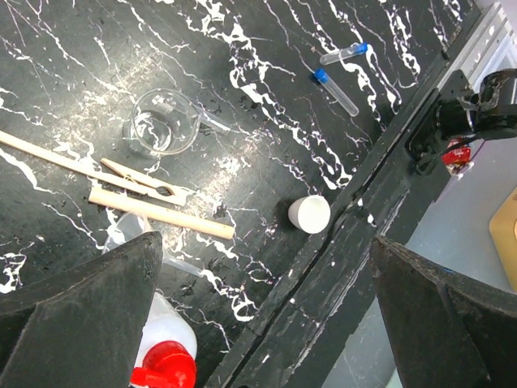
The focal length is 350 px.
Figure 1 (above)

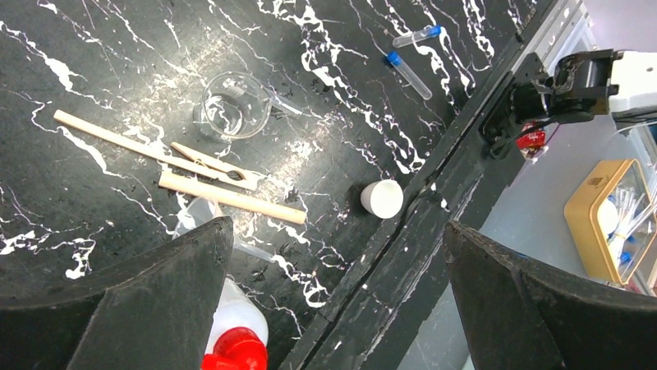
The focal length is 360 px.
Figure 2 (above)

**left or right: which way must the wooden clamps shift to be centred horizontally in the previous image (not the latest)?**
Right

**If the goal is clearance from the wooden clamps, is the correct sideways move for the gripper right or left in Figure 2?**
Right

